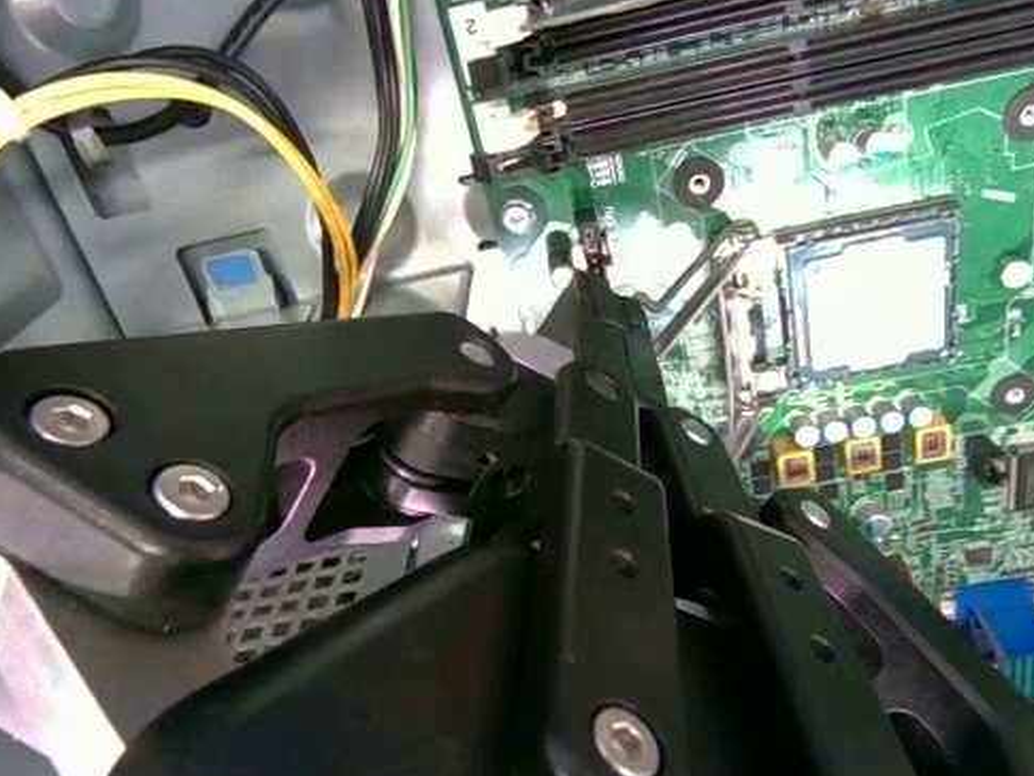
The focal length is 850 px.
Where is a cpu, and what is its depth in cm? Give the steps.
Pixel: (873, 295)
Opposite edges: (794, 310), (952, 286)
Size in the image = √((952 - 794)² + (310 - 286)²) = 160 px
True size ≈ 3.9 cm
Depth = focal length · true size / size in the image = 850 · 3.9 / 160 = 20.7 cm
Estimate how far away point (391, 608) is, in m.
0.07
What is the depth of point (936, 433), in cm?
22.2
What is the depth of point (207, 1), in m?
0.19
